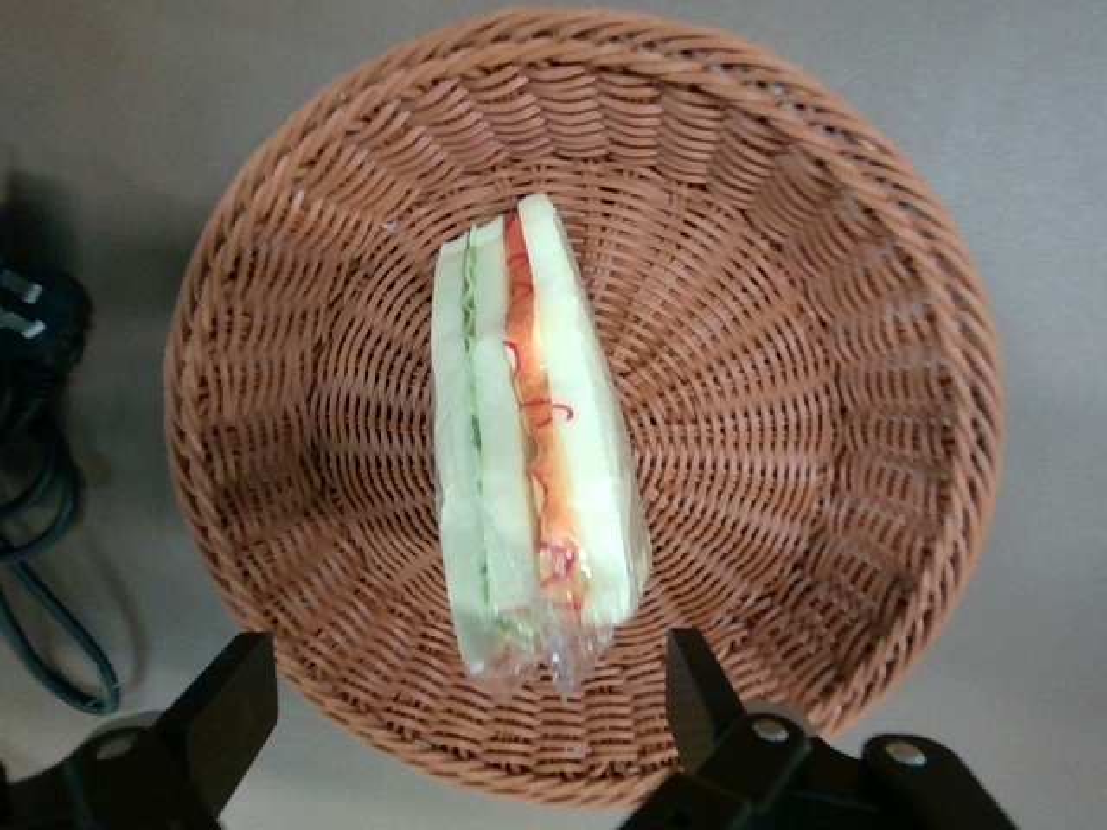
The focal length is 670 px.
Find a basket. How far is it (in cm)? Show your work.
Pixel: (793, 320)
Opposite edges: (194, 537), (969, 262)
Size in the image = sqrt((969 - 194)^2 + (537 - 262)^2) = 822 px
Actual size: about 28.6 cm
Distance = focal length * actual size / size in the image = 670 * 28.6 / 822 = 23.3 cm
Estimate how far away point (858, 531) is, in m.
0.260
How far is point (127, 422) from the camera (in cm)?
30.8
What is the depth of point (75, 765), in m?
0.098
